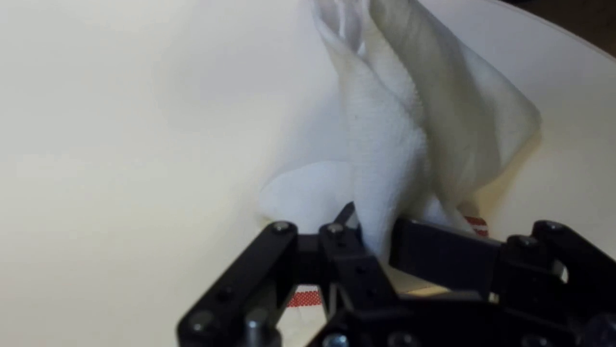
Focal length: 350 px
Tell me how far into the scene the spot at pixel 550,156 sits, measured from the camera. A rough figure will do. 213 millimeters
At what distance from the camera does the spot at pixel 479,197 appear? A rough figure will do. 224 millimeters
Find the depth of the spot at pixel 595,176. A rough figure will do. 217 millimeters
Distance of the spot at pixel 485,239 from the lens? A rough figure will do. 126 millimeters
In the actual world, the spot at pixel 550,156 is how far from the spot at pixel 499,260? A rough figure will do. 135 millimeters
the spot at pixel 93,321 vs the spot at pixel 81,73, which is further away The spot at pixel 93,321
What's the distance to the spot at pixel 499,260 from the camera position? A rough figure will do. 114 millimeters
